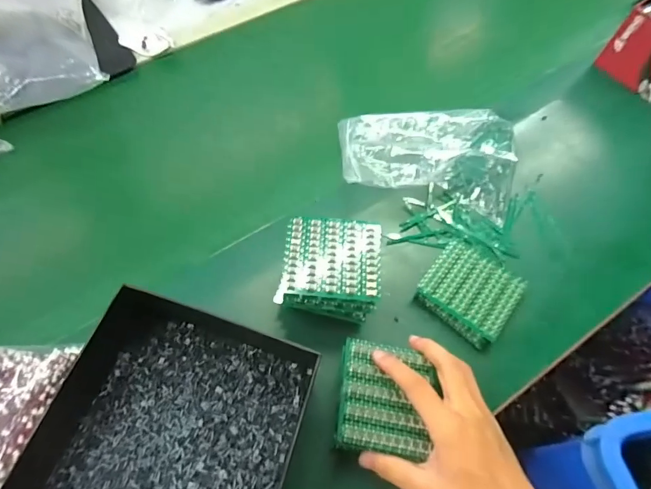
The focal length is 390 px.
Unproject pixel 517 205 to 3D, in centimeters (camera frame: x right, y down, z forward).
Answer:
(23.3, -4.9, 51.9)

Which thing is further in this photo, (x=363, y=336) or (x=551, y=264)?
(x=551, y=264)

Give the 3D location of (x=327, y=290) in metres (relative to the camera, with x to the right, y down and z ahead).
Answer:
(0.000, 0.041, 0.361)

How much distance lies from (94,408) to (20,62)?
18.51 inches

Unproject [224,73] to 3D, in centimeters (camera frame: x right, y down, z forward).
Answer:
(-19.3, -32.2, 72.3)

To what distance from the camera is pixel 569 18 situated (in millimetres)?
898

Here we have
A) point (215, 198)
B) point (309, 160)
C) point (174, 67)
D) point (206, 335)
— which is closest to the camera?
point (206, 335)

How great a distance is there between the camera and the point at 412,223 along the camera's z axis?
49.4 centimetres

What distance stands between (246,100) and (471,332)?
59.8 cm

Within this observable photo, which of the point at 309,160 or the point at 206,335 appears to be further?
the point at 309,160

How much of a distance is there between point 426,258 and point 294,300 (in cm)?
18.5

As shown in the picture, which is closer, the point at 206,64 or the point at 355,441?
the point at 355,441

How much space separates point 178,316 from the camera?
36.6 cm

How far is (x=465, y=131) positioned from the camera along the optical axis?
53.8 centimetres

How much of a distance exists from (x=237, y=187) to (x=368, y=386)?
0.518 m

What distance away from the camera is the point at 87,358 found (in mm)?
298

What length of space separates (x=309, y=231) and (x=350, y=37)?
0.683 meters

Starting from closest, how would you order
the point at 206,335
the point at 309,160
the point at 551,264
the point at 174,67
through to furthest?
1. the point at 206,335
2. the point at 551,264
3. the point at 174,67
4. the point at 309,160

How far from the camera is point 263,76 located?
0.790 metres

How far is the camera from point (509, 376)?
1.410 ft

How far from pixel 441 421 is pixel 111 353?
284mm

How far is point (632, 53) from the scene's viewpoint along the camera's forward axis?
2.026 ft

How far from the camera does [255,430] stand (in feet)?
1.064
